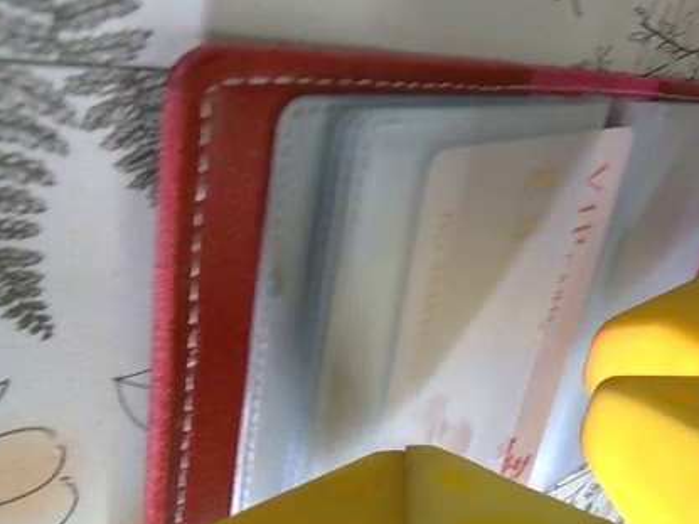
Operator: What is the Euclidean distance between the spot at 2,516 and the spot at 106,31, in mm?
Robot: approx. 56 mm
Operator: the spot at 2,516 or the spot at 467,432 nearer to camera
Robot: the spot at 2,516
Operator: Compute the norm of the vector from the spot at 123,359 to the spot at 128,201. I need it in mm.
Robot: approx. 20 mm
Operator: How far back from the lens is the spot at 260,285, in mm?
Robot: approx. 76 mm
Operator: Figure out the depth difference between the spot at 578,216 and the closer spot at 128,201
I need it in mm.
Robot: approx. 46 mm
Operator: Calculate the distance from the spot at 260,285 to the spot at 578,216. I need it in mm.
Robot: approx. 67 mm
Operator: So how far away from us is the spot at 123,359 in this picture, in mm?
Robot: approx. 79 mm
